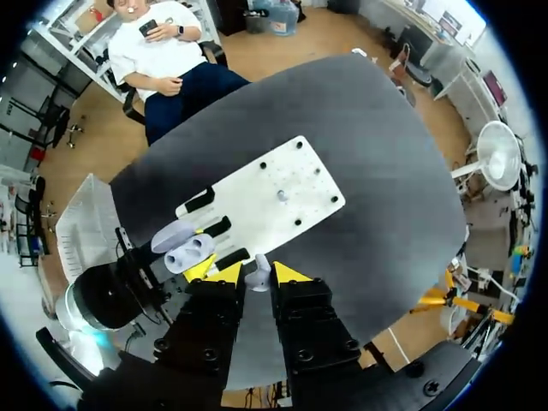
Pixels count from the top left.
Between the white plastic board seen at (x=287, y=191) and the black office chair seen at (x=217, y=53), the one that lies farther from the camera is the black office chair.
